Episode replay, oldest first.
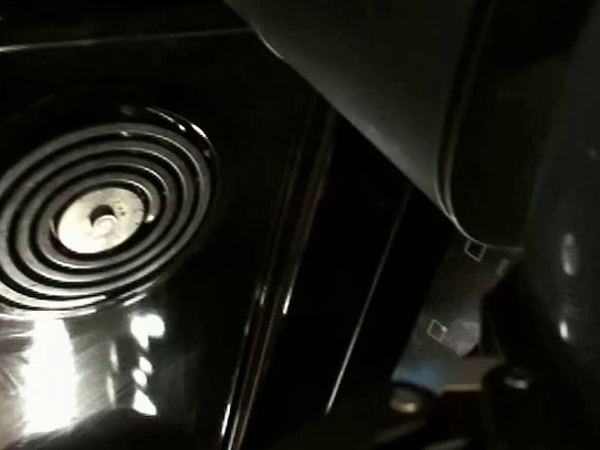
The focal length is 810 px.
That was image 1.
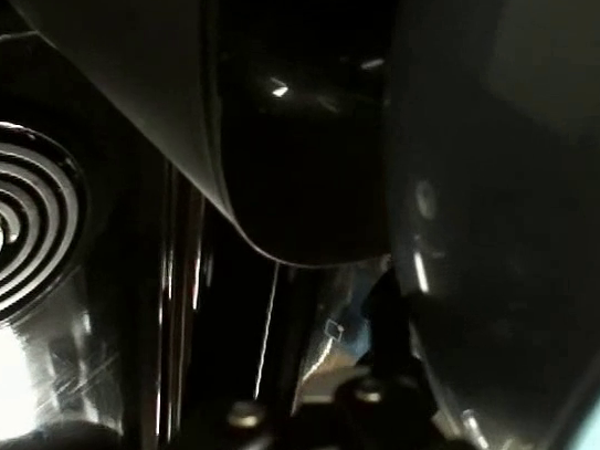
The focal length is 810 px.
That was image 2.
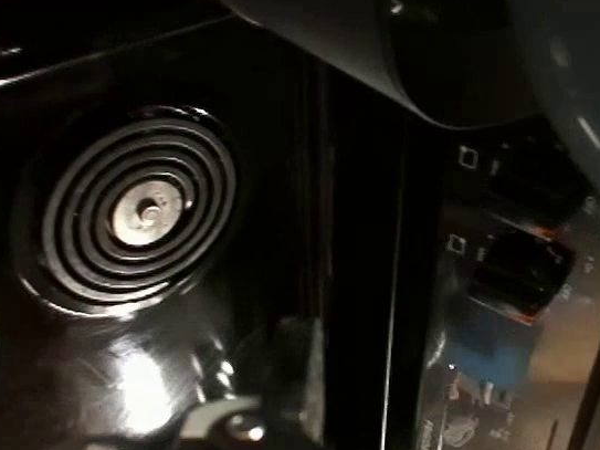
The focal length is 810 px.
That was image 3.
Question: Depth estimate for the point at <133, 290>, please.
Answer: 631 mm

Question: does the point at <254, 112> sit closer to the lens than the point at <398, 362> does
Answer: yes

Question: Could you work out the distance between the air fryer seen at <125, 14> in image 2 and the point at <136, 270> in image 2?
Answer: 395 mm

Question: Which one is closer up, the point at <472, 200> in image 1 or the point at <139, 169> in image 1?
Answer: the point at <472, 200> in image 1

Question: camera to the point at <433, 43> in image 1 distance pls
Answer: 250 mm

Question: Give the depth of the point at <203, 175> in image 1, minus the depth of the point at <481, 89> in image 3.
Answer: 166 mm

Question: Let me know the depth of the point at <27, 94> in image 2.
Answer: 462 mm

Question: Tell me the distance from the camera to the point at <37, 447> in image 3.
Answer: 665 mm

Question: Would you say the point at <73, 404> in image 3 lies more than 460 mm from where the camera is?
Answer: yes

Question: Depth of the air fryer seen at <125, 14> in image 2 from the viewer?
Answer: 231 mm

